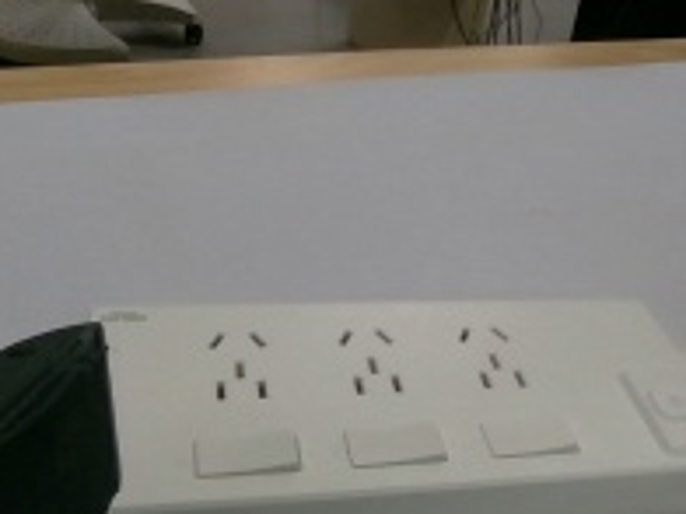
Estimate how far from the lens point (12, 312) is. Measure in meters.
0.286
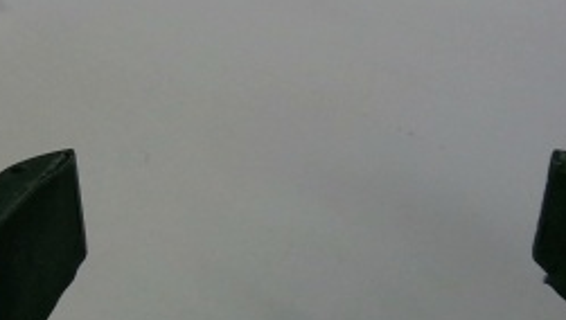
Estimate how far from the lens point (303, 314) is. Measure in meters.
0.161
